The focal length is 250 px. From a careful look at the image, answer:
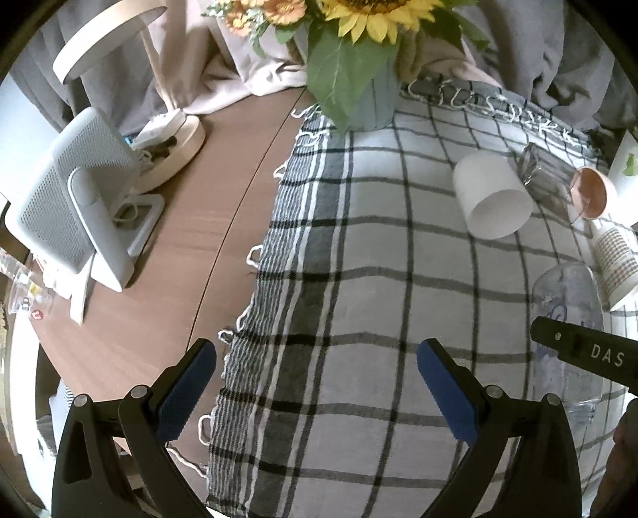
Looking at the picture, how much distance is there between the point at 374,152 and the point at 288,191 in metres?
0.11

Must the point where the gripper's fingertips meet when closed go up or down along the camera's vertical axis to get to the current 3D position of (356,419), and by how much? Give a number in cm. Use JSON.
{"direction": "down", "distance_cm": 7.0}

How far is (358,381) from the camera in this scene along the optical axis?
0.523 ft

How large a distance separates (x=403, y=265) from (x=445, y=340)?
0.227 ft

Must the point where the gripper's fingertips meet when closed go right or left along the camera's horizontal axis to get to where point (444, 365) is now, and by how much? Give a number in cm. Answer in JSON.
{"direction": "right", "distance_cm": 4.9}

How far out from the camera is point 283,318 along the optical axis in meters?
0.19

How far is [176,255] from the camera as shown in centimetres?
23.8

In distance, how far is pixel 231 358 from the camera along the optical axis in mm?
179

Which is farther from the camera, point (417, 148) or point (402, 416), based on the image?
point (417, 148)

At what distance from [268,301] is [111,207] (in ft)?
0.66

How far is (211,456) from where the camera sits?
5.64 inches

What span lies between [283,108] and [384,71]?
208mm

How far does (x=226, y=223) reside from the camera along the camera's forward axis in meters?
0.24

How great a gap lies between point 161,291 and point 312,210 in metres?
0.18

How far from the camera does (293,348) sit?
17.6 cm

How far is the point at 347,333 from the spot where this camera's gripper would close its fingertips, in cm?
5.2

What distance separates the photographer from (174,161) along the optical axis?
287 millimetres

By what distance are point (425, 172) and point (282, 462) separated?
30.1 cm

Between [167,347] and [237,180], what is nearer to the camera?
[167,347]

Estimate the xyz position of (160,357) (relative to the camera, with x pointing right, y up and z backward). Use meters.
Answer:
(-0.150, -0.083, -0.190)

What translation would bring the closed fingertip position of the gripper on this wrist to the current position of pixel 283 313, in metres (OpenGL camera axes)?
(-0.026, 0.001, -0.058)

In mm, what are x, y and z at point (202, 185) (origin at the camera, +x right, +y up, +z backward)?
(-149, 111, -281)

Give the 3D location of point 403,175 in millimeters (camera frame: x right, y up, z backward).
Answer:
(92, 100, -233)

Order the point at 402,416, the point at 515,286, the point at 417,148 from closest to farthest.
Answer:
1. the point at 402,416
2. the point at 515,286
3. the point at 417,148

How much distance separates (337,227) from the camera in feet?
0.71

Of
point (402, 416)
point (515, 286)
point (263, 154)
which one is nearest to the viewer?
point (402, 416)

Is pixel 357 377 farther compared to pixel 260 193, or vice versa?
pixel 260 193
